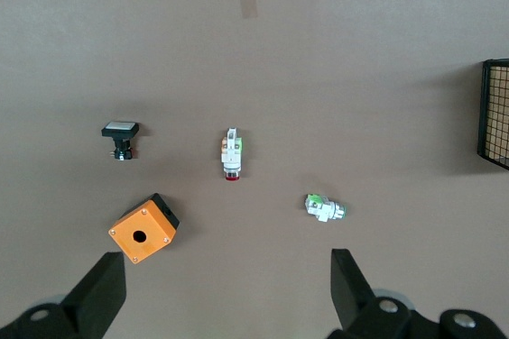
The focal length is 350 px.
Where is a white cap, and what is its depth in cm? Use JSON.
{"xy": [122, 136], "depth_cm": 55.2}
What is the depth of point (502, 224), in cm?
60.3
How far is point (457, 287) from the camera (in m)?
0.631
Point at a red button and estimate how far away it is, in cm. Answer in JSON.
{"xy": [233, 157], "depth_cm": 55.0}
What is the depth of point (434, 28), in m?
0.534
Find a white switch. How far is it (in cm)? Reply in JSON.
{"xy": [324, 208], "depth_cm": 56.5}
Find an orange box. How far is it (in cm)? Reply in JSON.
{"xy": [143, 228], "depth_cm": 54.8}
